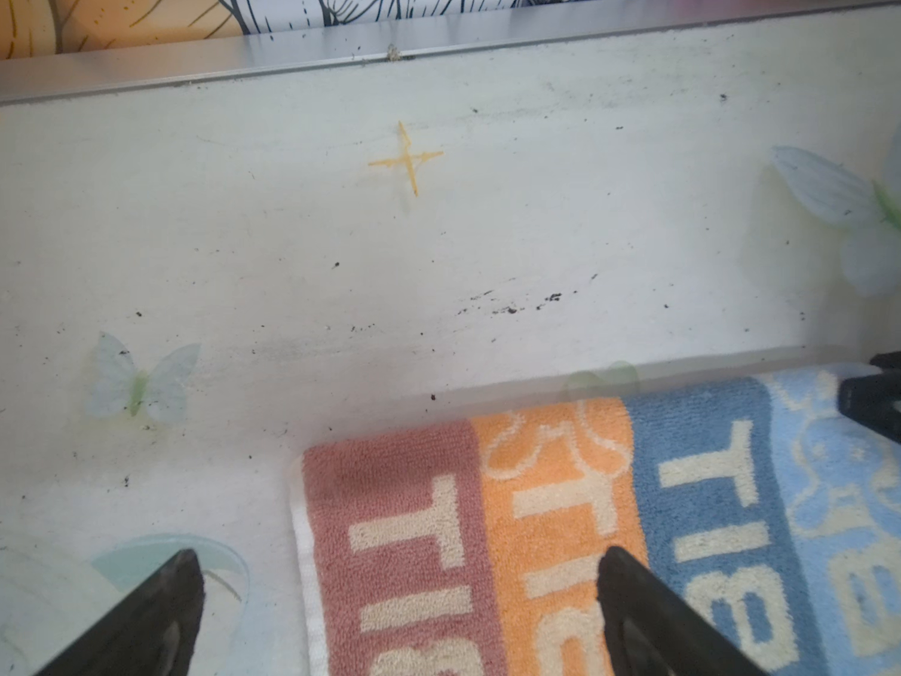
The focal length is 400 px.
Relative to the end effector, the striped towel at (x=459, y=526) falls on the right.
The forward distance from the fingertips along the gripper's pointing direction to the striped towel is 4.8cm.
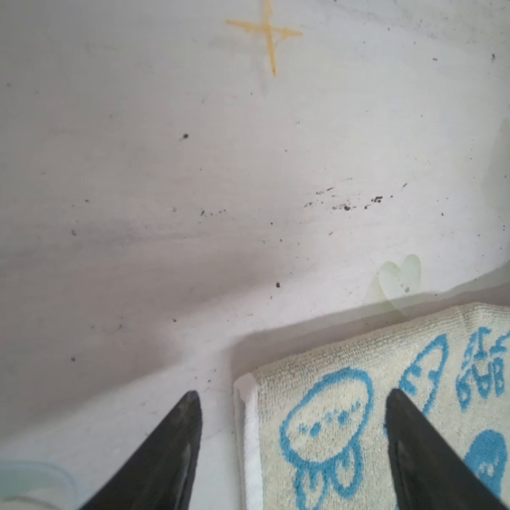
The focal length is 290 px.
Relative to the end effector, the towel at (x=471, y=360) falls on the right.
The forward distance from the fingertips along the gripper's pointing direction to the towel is 7.0cm.
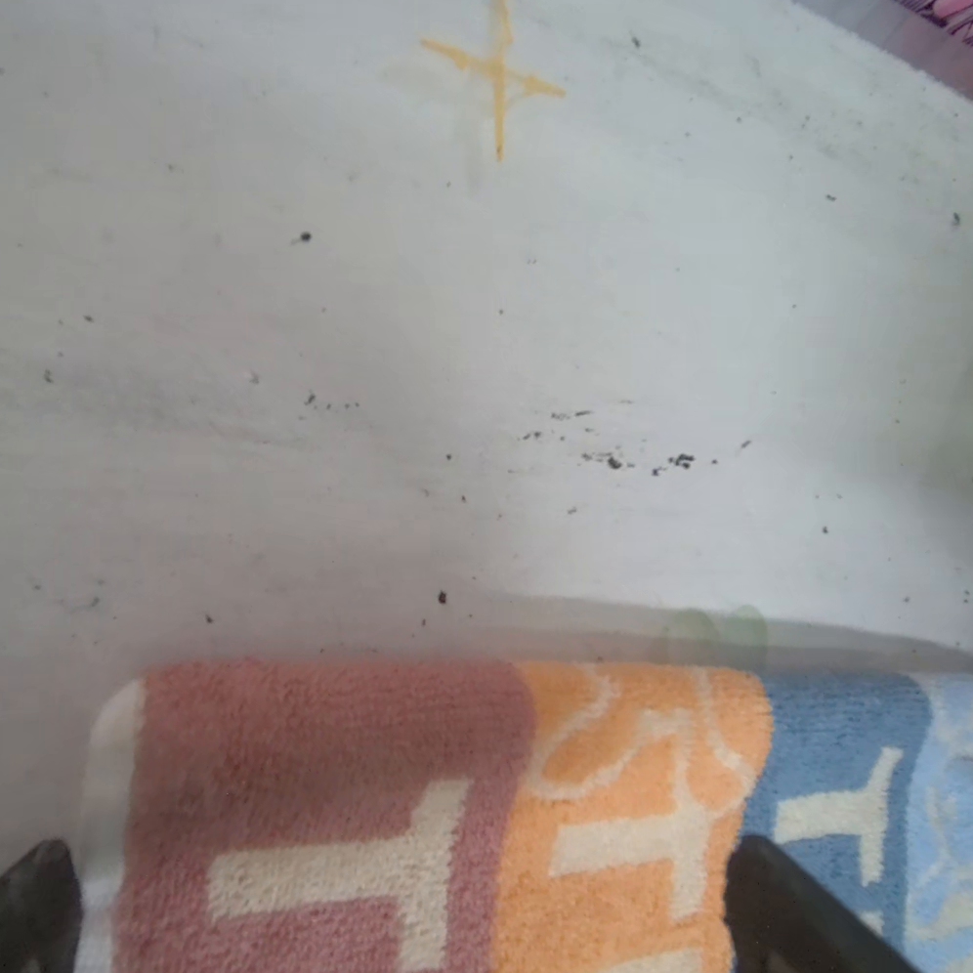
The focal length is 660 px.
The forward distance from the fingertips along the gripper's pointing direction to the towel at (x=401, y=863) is 1.5cm.
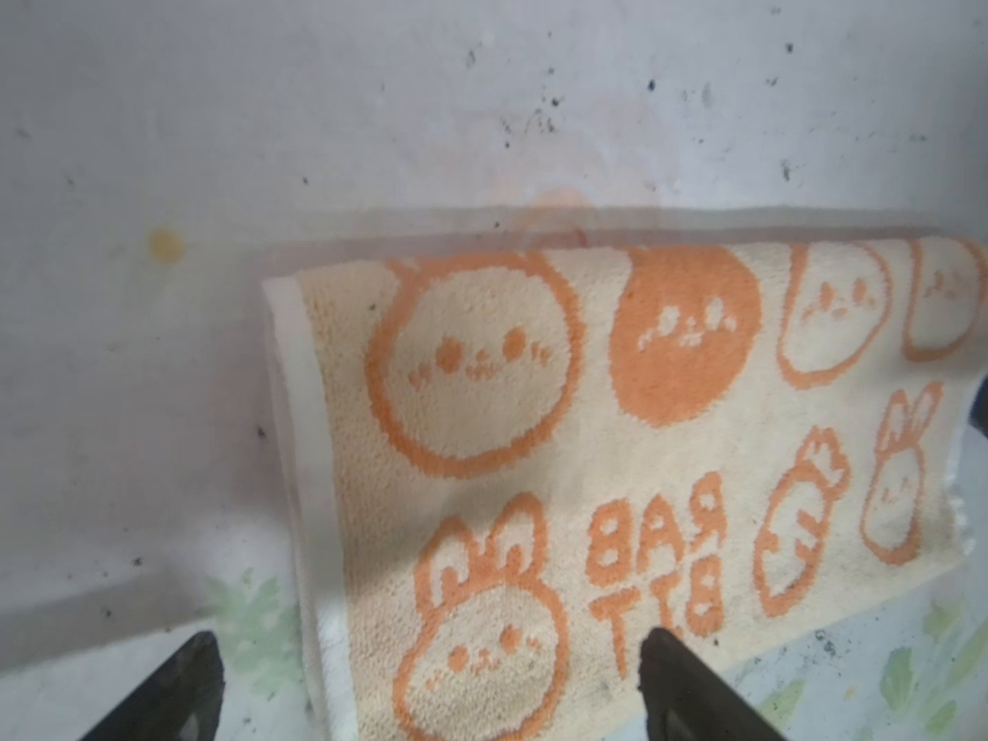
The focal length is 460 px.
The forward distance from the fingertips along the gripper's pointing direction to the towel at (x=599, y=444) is 3.7cm.
